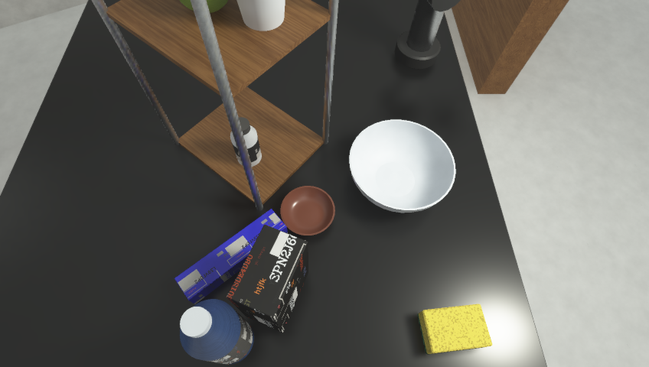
straight-line distance the sponge at x=454, y=329 to pixel x=287, y=318 (centimetres): 25
the bowl at x=308, y=210 depth (centimetres): 66
the box at x=224, y=259 distance from pixel x=151, y=326 (centimetres): 15
d_depth(pixel x=301, y=193, pixel x=151, y=326) (centimetres): 11
